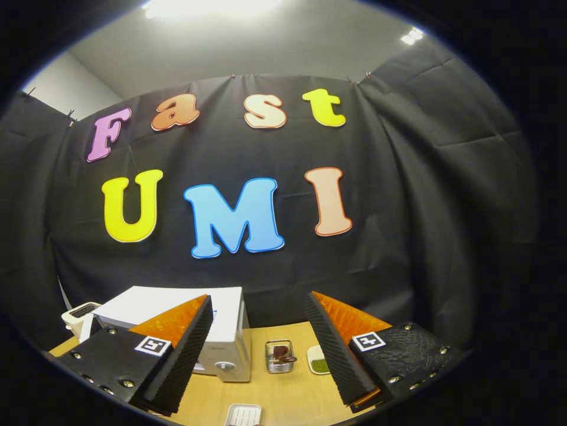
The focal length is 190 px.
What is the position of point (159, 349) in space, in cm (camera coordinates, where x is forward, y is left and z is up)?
(4.8, 5.1, -6.8)

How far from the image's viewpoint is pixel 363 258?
0.732m

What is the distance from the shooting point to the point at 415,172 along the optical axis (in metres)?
0.635

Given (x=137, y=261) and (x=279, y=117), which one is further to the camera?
(x=279, y=117)

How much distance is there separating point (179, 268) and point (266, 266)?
0.325 m

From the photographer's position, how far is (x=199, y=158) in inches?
25.41

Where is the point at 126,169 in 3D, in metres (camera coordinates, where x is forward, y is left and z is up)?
(0.566, 0.637, 0.214)

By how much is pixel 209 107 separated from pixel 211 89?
6.17 inches

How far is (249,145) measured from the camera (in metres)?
0.695

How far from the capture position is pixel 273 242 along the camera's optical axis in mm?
675

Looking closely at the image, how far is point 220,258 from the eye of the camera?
0.630 m

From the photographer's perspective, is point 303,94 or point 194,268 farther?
point 303,94

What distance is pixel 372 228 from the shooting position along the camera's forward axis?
75.2 cm

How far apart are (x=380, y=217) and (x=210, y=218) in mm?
689

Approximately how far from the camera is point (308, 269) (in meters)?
0.688

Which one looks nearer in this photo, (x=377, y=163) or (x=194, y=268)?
(x=194, y=268)

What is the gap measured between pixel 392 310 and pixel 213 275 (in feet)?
2.499

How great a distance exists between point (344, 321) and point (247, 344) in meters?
0.478

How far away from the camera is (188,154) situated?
63.5 cm

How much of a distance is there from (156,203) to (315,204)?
1.995 feet

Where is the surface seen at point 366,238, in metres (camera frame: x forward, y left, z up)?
(0.747, -0.356, -0.120)
